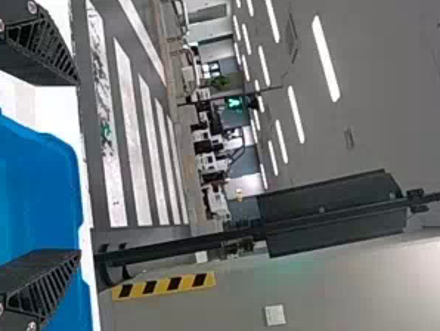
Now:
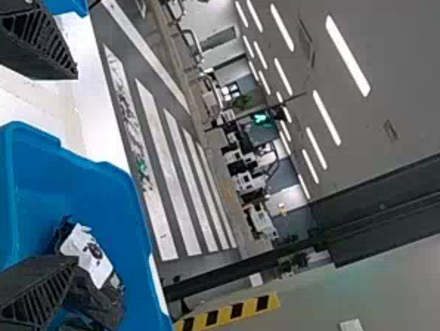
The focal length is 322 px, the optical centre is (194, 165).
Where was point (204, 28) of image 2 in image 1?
[195, 0]
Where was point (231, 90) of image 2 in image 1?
[211, 69]
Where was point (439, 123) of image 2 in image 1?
[391, 140]
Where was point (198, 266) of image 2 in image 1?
[147, 237]
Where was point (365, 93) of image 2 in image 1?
[334, 99]
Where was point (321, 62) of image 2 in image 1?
[301, 60]
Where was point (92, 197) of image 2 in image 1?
[30, 164]
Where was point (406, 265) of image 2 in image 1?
[333, 263]
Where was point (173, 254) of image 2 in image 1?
[123, 222]
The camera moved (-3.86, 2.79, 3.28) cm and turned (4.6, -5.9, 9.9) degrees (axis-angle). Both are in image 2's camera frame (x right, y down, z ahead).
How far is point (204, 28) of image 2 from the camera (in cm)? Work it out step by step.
Match in image 1: (195, 0)
Lens distortion: small
Without the rotation = (195, 0) rotated by (-4.6, 5.9, -9.9) degrees = (202, 31)
Shift in y = 31 − 28 = 3 px, too small to triangulate
Depth by eye ≈ 731.2 cm
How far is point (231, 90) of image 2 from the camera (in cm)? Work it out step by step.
Match in image 1: (211, 69)
Lens distortion: small
Without the rotation = (211, 69) rotated by (-4.6, 5.9, -9.9) degrees = (229, 91)
Shift in x = 229 − 231 = -2 px, too small to triangulate
Depth by eye ≈ 762.8 cm
